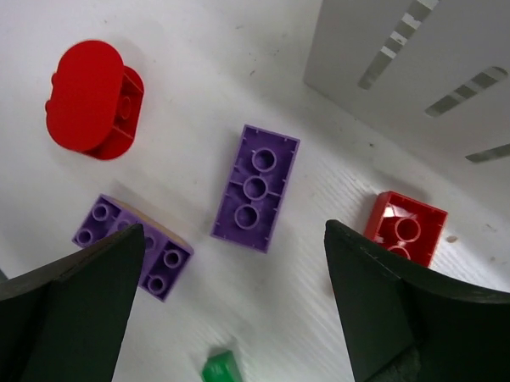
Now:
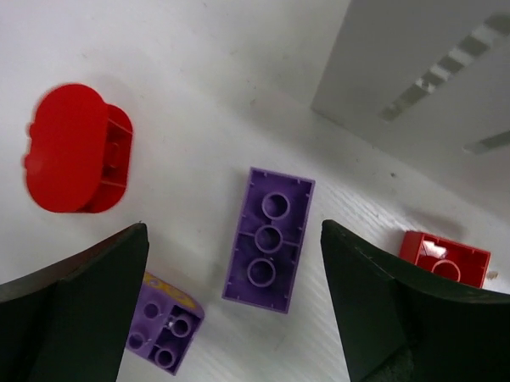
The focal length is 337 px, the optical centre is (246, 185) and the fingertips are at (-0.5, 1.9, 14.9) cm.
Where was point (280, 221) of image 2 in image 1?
[267, 173]
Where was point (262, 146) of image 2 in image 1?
[258, 110]
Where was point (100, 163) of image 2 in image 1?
[113, 111]
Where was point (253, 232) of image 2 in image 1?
[242, 181]
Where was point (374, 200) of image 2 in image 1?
[353, 166]
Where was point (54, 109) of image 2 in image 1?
[76, 61]
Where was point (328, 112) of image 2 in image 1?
[318, 85]
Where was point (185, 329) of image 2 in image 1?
[176, 260]
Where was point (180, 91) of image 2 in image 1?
[188, 58]
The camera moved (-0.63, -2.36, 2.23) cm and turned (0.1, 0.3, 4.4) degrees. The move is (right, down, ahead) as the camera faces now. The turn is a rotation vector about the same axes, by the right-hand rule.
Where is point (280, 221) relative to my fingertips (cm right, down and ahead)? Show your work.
Same point in image 1: (267, 173)
Lens distortion: small
Without the rotation = (267, 173) rotated by (-0.1, -0.3, -4.4) degrees = (264, 172)
Shift in y = 172 - 221 = -49 px
Pixels from centre = 172 - 185 = -13 px
Depth = (focal length * move down - pixels from centre * move ahead) / shift = (337 * (-2.36) - (-13) * 2.23) / (-49) = (-795.32 - (-28.99)) / (-49) = -766.33 / (-49) = 15.6 cm
Right of the camera = (x - centre x) * depth / focal length = (280 - 246) * 15.6 / 337 = 1.6 cm
Down from the camera = (y - centre y) * depth / focal length = (221 - 185) * 15.6 / 337 = 1.7 cm
Offset = (right, down, depth) - fingertips = (1.6, 1.7, 15.6) - (-0.5, 1.9, 14.9) = (2.1, -0.2, 0.7) cm
Between the fingers? maybe
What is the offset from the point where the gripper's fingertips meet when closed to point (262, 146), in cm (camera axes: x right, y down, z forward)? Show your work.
Same point in image 1: (258, 110)
Lens distortion: small
Without the rotation = (258, 110) rotated by (-0.1, -0.3, -4.4) degrees = (250, 110)
Shift in y = 110 - 146 = -36 px
Pixels from centre = 110 - 185 = -75 px
Depth = (focal length * move down - pixels from centre * move ahead) / shift = (337 * (-2.36) - (-75) * 2.23) / (-36) = (-795.32 - (-167.25)) / (-36) = -628.07 / (-36) = 17.4 cm
Right of the camera = (x - centre x) * depth / focal length = (262 - 246) * 17.4 / 337 = 0.8 cm
Down from the camera = (y - centre y) * depth / focal length = (146 - 185) * 17.4 / 337 = -2.0 cm
Offset = (right, down, depth) - fingertips = (0.8, -2.0, 17.4) - (-0.5, 1.9, 14.9) = (1.3, -3.9, 2.5) cm
Between the fingers? no
